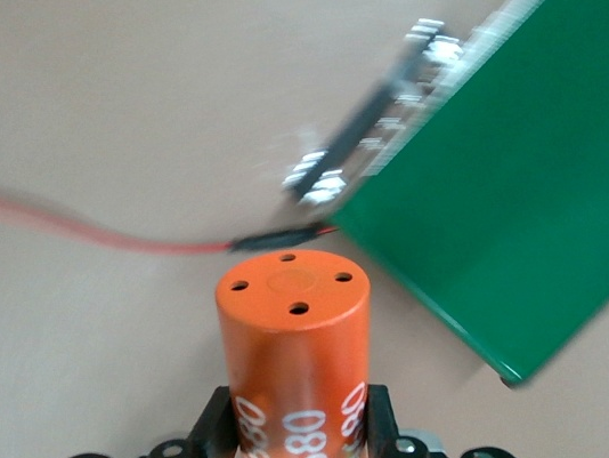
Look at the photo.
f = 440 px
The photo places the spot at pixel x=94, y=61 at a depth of 10.9 inches.
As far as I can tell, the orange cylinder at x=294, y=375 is 4.6 inches from the camera.
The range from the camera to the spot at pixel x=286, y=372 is 4.6 inches.
